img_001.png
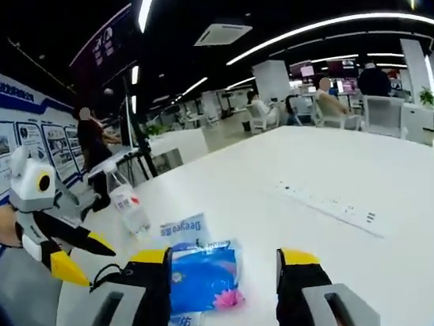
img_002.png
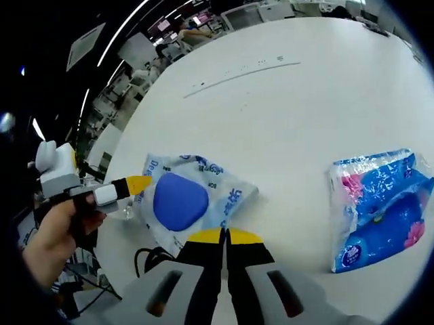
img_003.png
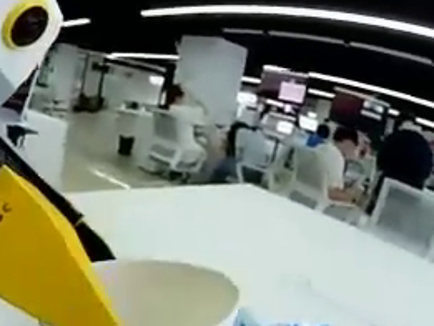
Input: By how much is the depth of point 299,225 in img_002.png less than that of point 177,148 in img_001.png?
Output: 2.03 m.
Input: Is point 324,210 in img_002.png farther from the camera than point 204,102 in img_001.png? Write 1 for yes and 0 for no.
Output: 0
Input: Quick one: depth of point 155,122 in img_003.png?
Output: 3.51 m.
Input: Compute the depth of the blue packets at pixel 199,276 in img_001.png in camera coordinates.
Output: 0.17 m.
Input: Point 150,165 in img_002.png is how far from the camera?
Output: 0.22 m.
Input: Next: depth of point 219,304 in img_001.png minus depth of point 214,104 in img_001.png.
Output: -5.47 m.
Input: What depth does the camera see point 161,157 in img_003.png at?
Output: 3.49 m.
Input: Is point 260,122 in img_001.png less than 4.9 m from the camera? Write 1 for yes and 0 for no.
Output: 1
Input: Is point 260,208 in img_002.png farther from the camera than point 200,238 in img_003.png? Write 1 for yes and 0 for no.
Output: 0
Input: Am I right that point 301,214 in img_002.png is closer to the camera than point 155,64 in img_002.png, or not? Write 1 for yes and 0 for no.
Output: 1
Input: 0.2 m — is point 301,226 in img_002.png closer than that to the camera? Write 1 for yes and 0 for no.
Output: 1
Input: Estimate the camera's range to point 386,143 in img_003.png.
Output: 2.53 m.
